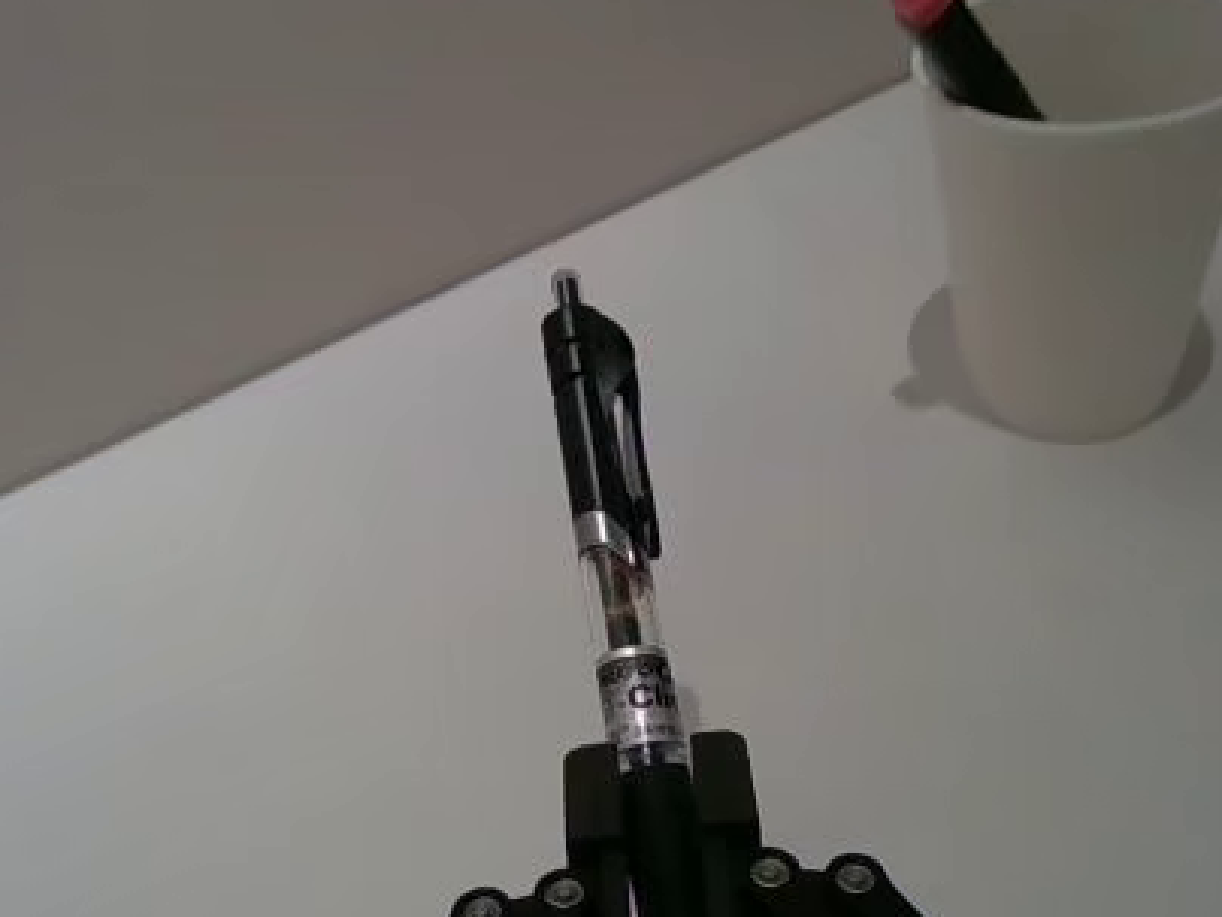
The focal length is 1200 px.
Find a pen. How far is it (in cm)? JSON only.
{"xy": [963, 62], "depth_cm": 28.6}
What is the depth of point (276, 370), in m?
0.457
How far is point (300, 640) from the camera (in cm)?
34.3
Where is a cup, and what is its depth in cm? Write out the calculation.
Pixel: (1084, 213)
Edges: (932, 150), (1215, 239)
Span in the image = √((1215 - 932)² + (239 - 150)²) = 297 px
Physical span ≈ 7.7 cm
Distance from the camera = focal length × physical span / span in the image = 1200 × 7.7 / 297 = 31.1 cm
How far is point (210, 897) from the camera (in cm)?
29.0
